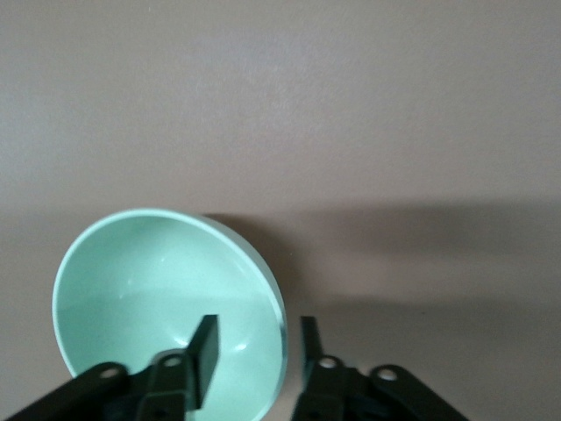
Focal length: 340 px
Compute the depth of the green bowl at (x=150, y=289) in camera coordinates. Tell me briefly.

The camera sees the green bowl at (x=150, y=289) at a depth of 8.4 in.

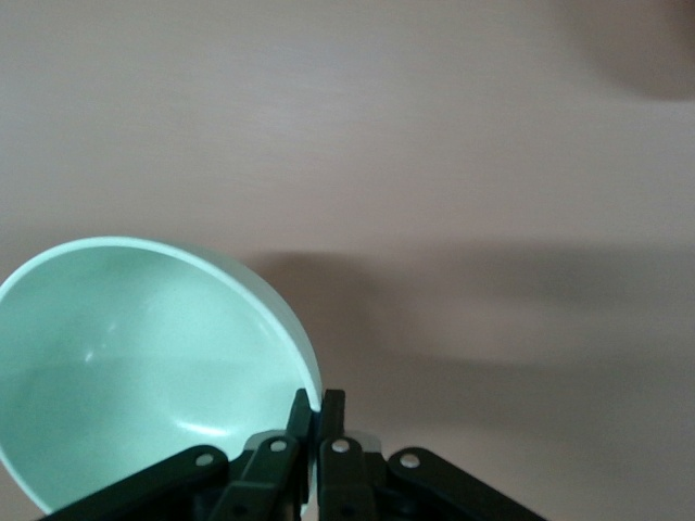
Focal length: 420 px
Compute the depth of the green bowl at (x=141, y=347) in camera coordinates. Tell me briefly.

The camera sees the green bowl at (x=141, y=347) at a depth of 7.0 in.

